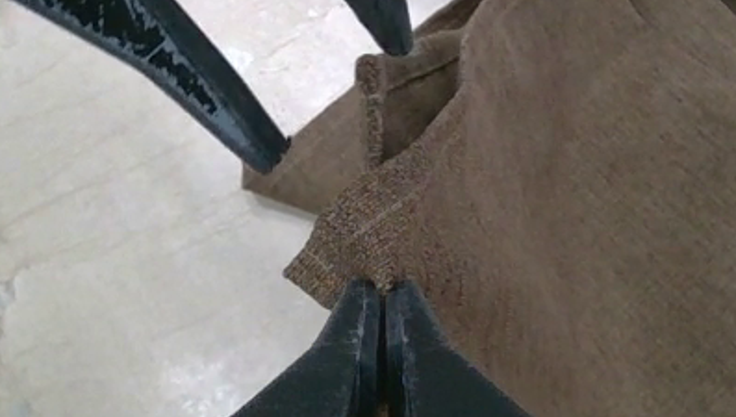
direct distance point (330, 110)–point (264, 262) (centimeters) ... 6.9
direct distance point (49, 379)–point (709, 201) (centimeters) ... 27.6
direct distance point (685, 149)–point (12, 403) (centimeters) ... 29.4
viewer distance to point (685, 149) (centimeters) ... 28.5
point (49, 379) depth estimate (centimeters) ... 34.7
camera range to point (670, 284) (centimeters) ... 28.0
